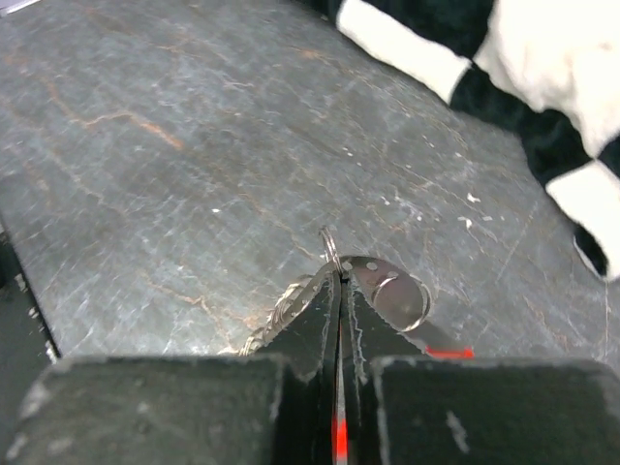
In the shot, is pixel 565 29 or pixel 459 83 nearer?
pixel 565 29

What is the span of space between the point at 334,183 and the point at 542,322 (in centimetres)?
20.7

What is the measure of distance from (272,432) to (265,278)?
319 mm

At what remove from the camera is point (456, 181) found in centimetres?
36.7

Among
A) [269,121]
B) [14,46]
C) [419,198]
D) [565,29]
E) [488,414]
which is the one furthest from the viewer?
[14,46]

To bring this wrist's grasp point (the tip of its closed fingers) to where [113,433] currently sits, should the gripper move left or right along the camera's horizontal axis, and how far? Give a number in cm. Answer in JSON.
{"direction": "left", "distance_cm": 2.6}

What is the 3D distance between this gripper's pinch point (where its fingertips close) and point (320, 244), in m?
0.208

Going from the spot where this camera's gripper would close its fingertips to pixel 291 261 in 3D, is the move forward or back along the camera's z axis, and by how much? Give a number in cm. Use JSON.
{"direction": "forward", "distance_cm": 20.4}

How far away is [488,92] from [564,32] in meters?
0.081

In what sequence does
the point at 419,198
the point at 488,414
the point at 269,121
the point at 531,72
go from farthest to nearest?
the point at 269,121 → the point at 419,198 → the point at 531,72 → the point at 488,414

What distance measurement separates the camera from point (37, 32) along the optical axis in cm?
49.7

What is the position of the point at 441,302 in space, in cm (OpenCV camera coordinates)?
(10.5, 5.6, 32.6)

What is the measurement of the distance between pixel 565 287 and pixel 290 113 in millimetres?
293

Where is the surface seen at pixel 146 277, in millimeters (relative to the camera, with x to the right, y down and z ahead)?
(-135, 38, 361)

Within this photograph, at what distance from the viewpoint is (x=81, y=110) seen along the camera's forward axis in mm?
443

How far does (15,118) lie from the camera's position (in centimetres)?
44.7

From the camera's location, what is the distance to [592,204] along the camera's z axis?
0.313m

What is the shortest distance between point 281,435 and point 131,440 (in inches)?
0.48

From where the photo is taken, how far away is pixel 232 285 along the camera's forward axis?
35.0 centimetres

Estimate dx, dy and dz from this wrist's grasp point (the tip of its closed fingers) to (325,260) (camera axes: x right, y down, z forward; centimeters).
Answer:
(0.2, 0.6, 20.1)

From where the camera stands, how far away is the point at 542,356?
11.86 inches

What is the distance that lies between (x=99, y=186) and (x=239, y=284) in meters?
0.170

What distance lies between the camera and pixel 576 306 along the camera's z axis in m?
0.312

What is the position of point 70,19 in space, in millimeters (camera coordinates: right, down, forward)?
(-272, -243, 501)

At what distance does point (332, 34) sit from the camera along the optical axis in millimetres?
454

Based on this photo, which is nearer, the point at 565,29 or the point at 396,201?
the point at 565,29
